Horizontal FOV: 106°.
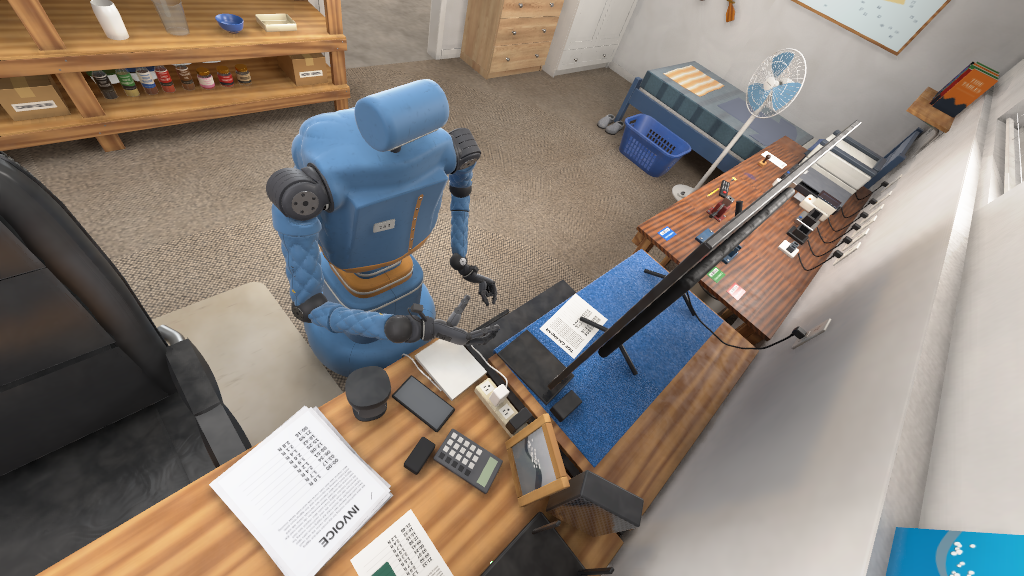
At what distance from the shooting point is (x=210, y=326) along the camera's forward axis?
1.69m

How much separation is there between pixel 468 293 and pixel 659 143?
2811mm

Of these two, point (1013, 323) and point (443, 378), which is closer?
point (1013, 323)

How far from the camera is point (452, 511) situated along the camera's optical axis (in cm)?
86.9

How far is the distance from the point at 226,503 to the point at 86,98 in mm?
2329

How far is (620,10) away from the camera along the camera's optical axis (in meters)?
4.06

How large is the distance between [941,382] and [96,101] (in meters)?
3.22

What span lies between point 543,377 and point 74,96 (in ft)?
8.55

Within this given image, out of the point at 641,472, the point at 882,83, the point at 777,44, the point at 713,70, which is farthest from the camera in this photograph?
the point at 713,70

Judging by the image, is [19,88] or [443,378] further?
[19,88]

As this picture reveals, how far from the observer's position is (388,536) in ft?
2.66

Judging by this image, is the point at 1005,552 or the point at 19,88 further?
the point at 19,88

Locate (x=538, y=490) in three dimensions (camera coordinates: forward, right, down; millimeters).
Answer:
(843, 58, 441)

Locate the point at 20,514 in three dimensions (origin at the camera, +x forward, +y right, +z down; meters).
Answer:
(0.836, -1.061, 0.489)

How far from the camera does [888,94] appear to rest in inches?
123.54

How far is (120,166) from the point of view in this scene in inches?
81.34

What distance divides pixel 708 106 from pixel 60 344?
3984 millimetres

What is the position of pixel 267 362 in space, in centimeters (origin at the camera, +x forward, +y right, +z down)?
(166.5, -105.1, 32.0)

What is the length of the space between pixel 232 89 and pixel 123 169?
0.75 metres

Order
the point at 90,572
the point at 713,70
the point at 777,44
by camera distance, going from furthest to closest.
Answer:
the point at 713,70
the point at 777,44
the point at 90,572

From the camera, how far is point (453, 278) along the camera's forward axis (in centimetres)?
219.3

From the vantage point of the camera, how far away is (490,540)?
0.85m

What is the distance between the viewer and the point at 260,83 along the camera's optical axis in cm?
246.8
